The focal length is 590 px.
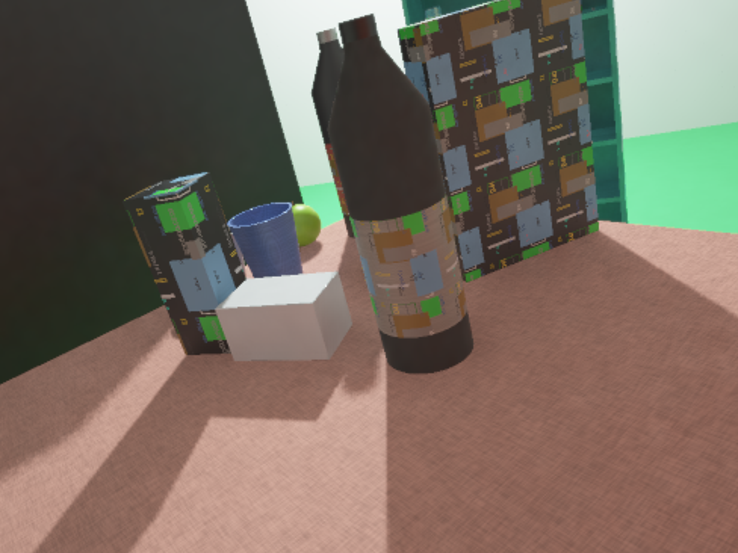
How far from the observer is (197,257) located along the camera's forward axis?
2.057ft

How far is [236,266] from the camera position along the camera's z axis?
68.9 cm

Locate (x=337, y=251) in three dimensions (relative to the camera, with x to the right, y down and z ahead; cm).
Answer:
(-4.9, -3.9, 91.0)

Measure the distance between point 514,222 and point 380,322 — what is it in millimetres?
246

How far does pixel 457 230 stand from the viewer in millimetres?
680

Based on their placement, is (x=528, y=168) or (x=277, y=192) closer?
(x=528, y=168)

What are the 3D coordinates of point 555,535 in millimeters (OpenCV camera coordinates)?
(113, 157, 362)

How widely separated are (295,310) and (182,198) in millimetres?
168

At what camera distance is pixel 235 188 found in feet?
4.076

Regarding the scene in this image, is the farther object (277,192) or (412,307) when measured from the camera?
(277,192)

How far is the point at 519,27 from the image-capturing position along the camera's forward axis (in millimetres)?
636

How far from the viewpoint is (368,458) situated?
1.509 ft

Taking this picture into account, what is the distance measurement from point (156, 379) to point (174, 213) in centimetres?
19.7

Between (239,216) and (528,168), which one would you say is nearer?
(528,168)

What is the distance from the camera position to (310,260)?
0.902m

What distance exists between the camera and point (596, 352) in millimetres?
523

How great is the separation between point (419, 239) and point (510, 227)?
0.795 ft
